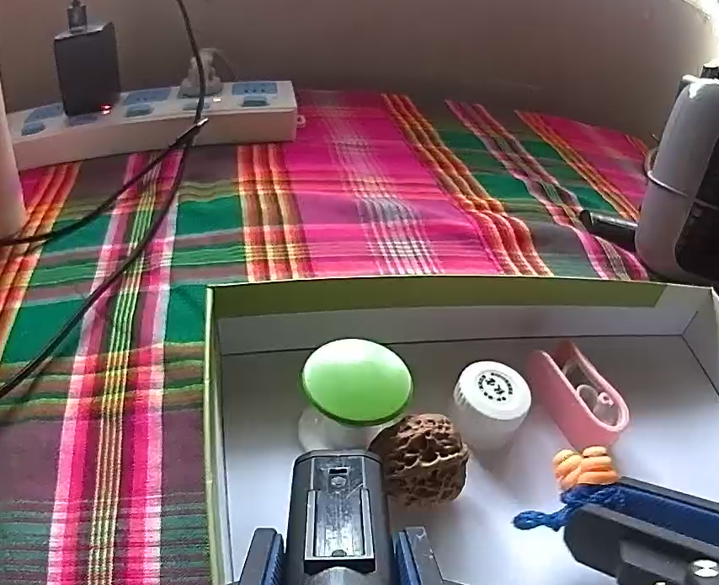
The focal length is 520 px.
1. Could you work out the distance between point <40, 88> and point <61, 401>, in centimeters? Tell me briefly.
Straight-line distance, point <40, 88> to point <61, 401>: 41.3 cm.
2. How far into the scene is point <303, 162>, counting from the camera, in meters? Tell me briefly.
Measured from the camera, point <303, 162> is 0.333 m away.
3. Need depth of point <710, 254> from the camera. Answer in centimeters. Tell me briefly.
From the viewpoint of this photo, point <710, 254> is 26.5 cm away.
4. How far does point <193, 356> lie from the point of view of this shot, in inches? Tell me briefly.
In camera coordinates, point <193, 356> has a depth of 7.6 in.
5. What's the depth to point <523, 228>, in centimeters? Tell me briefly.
Measured from the camera, point <523, 228> is 29.2 cm away.
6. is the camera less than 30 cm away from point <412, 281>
yes
